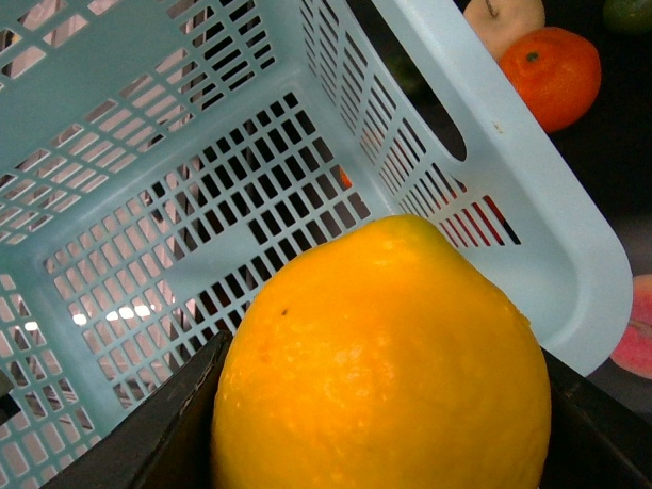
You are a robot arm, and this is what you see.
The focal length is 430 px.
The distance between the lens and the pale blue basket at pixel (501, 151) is 14.8 cm.
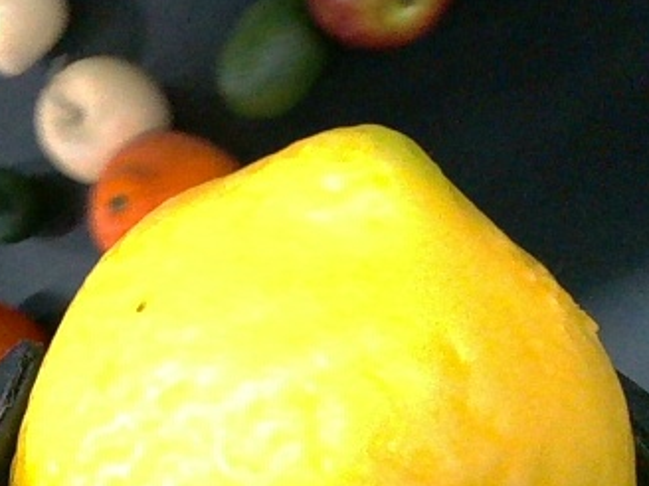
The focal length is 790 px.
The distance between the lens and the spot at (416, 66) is 45.1 cm.
